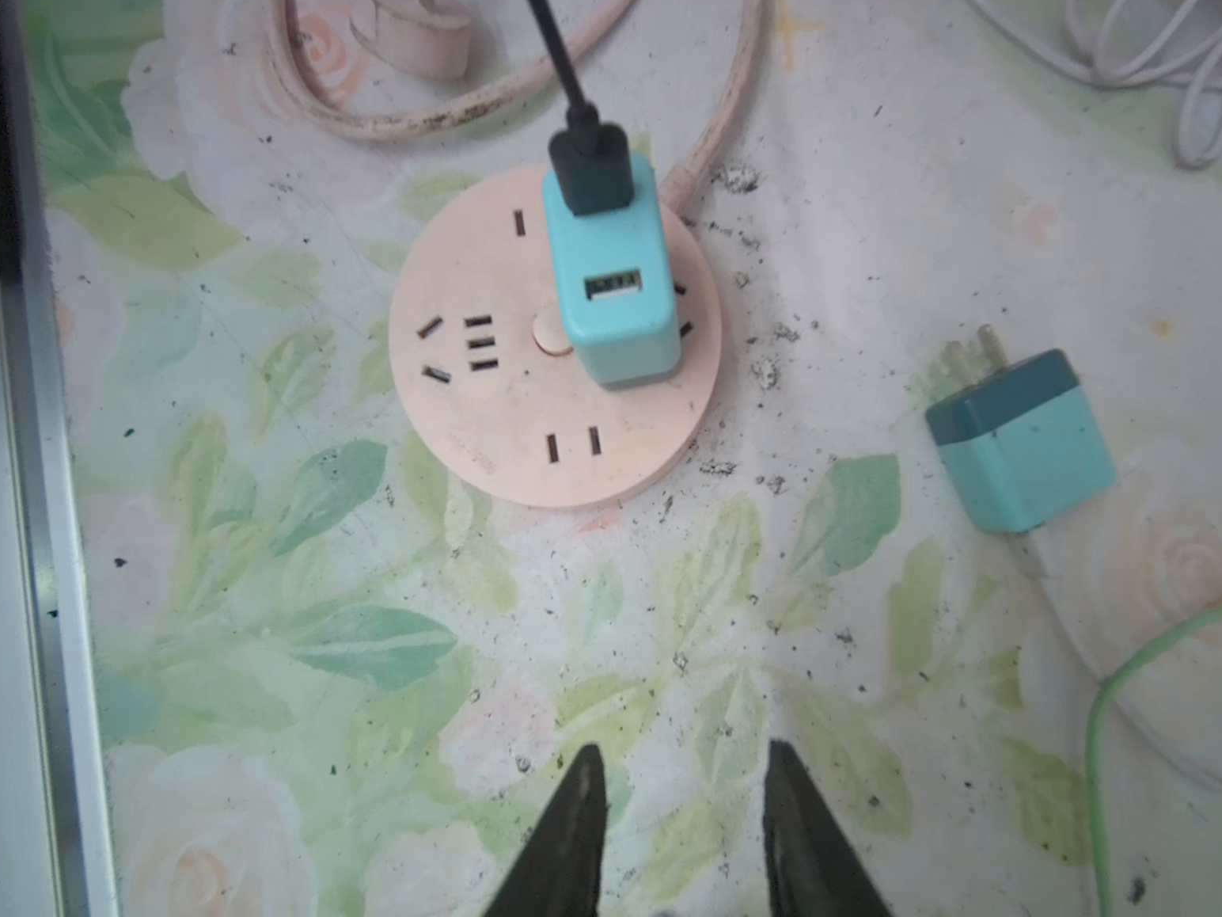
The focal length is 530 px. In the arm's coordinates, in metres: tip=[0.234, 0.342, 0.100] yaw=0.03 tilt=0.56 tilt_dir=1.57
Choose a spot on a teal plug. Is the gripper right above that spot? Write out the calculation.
Teal plug: pixel (1018, 436)
Where the gripper would land: (673, 653)
Offset right in the picture ≈ 0.108 m
Offset up in the picture ≈ 0.066 m
Picture right, in the arm's axes = (cos(yaw), sin(yaw)) = (cos(0.03), sin(0.03)) = (1.000, 0.030)
Picture up, in the arm's axes = (-sin(yaw), cos(yaw)) = (-0.030, 1.000)
Move = offset right × picture right + offset up × picture up = 0.108 × (1.000, 0.030) + 0.066 × (-0.030, 1.000) = (0.106, 0.069) m
Target = tip + move = (0.234, 0.342) + (0.106, 0.069) = (0.340, 0.411) m
Length of the move = √(0.106² + 0.069²) = 0.126 m
Lined up (within 0.02 m)? 0.126 ≥ 0.02, so no
